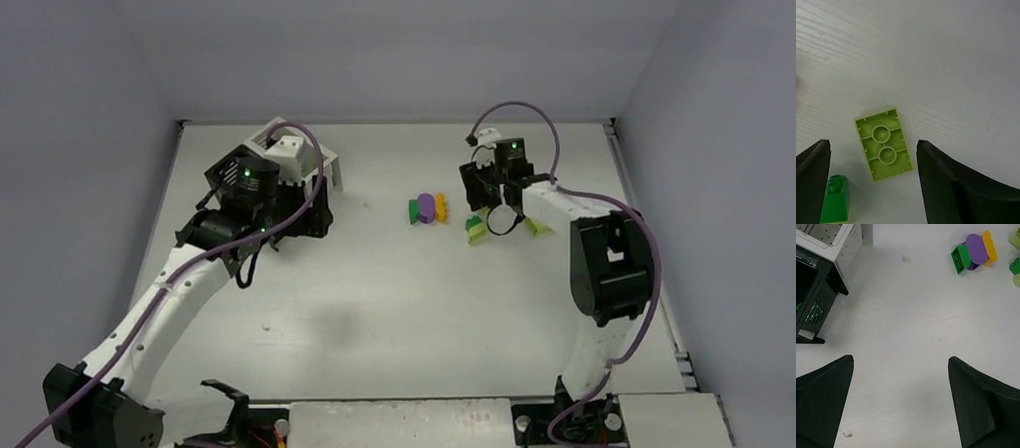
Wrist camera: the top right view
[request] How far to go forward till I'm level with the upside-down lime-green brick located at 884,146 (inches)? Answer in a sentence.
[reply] Ignoring sideways offset, the upside-down lime-green brick located at 884,146 is ahead of the fingertips along the approach axis by 0.6 inches.
